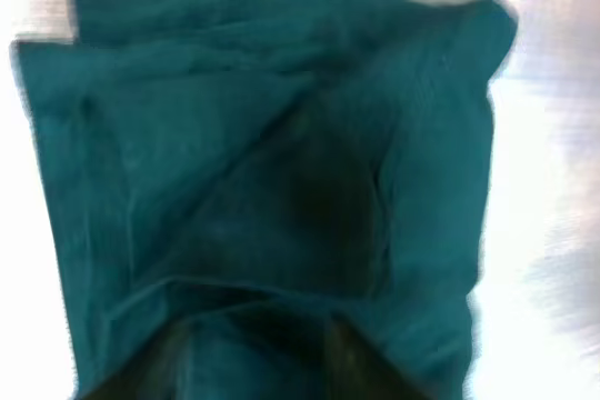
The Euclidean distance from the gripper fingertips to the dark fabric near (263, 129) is 13 cm.
